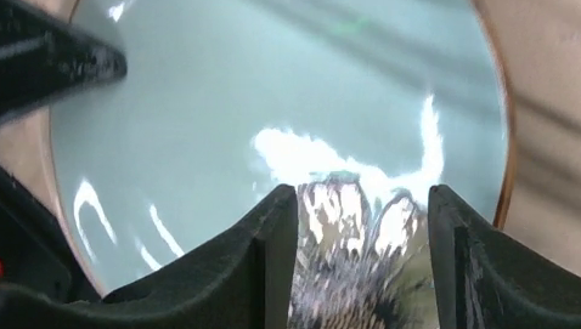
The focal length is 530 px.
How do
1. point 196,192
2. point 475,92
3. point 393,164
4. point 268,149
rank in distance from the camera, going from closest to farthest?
point 475,92
point 393,164
point 268,149
point 196,192

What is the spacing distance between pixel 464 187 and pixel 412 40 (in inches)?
1.98

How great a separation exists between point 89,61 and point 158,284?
0.169 metres

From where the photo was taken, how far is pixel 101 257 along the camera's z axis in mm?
252

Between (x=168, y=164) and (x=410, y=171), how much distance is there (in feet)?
0.372

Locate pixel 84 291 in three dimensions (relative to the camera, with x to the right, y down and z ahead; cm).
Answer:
(-12.4, 7.8, 34.8)

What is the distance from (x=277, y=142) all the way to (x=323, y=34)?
4.6 cm

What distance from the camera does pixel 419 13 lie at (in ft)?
0.534

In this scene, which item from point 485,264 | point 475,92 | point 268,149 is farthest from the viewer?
point 268,149

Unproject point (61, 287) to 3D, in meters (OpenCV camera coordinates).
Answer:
(-0.140, 0.076, 0.355)

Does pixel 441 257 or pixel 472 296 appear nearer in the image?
pixel 472 296

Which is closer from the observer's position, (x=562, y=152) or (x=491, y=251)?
(x=491, y=251)

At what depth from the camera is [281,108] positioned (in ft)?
0.679

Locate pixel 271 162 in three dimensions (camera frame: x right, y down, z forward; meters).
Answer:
(-0.007, -0.001, 0.213)

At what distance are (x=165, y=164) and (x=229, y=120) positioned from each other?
39 mm

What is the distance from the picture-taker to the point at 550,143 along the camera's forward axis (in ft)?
0.652

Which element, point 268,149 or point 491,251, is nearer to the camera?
point 491,251

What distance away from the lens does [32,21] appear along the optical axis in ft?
0.693

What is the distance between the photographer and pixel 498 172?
6.02 inches

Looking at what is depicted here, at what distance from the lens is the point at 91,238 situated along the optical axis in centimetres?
25.4

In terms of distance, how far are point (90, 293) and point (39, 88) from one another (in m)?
0.172

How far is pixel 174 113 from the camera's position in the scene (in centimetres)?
23.5

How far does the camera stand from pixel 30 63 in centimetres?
21.2
